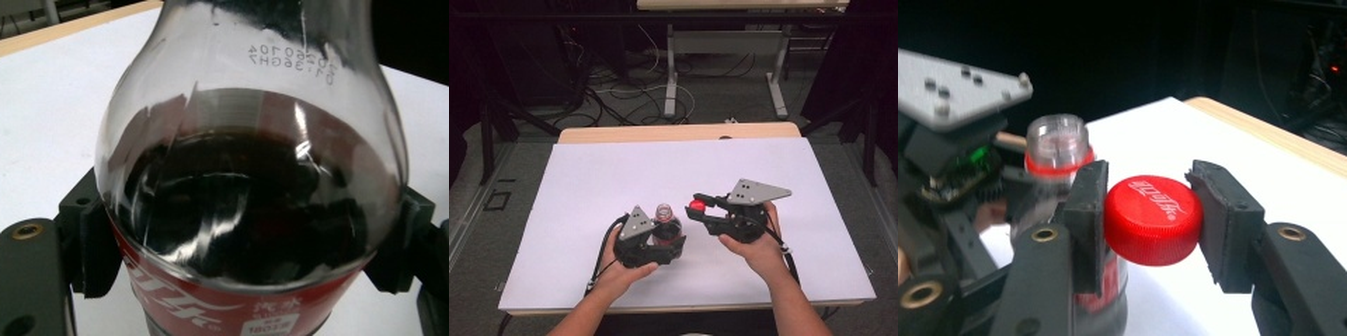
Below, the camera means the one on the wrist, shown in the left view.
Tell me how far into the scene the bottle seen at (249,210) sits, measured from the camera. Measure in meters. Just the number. 0.063
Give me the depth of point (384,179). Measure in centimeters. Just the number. 7.1
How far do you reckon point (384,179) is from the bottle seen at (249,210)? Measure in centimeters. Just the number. 3.3
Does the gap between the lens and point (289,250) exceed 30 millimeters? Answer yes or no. yes
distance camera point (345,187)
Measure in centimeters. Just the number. 6.6
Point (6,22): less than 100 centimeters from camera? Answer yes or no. no
